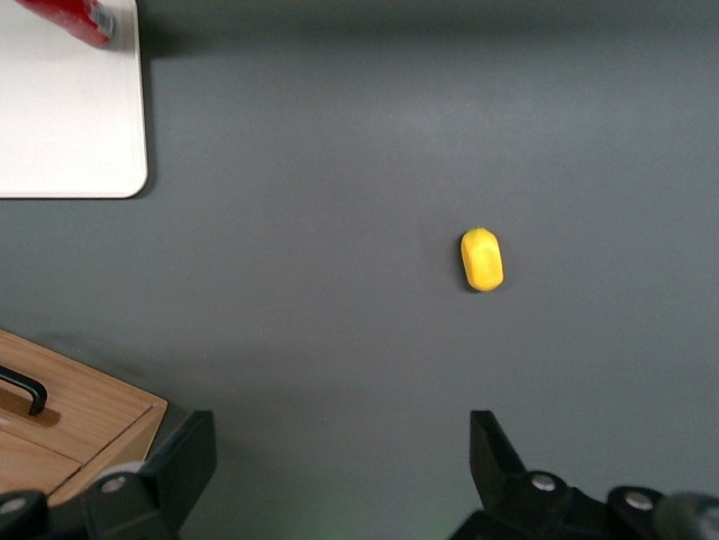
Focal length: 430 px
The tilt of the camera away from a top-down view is 8 deg.
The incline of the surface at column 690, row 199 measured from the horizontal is 0 deg.
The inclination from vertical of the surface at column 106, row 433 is 5 deg.
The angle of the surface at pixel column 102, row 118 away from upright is 89 deg.
